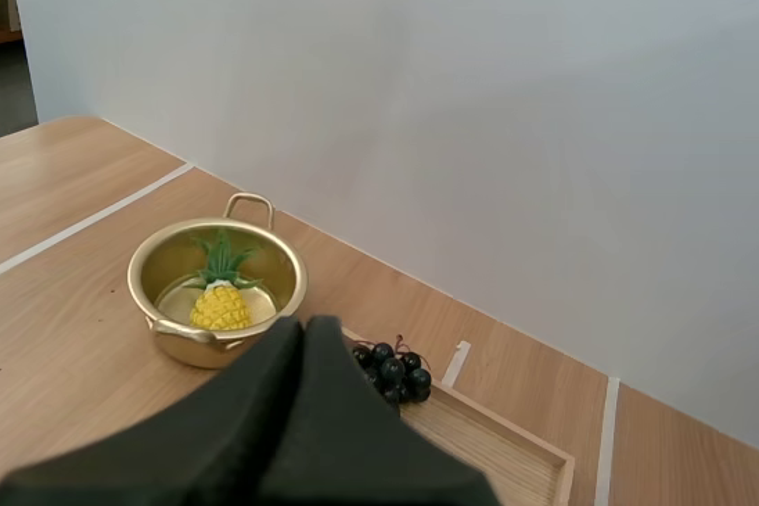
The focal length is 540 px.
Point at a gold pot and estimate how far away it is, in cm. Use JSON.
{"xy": [168, 258], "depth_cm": 55.3}
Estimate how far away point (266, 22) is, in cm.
61.5
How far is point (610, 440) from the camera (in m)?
0.535
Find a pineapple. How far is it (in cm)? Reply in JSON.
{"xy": [220, 309], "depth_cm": 49.1}
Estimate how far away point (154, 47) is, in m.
0.712
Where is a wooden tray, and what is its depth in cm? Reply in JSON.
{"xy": [528, 472], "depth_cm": 47.7}
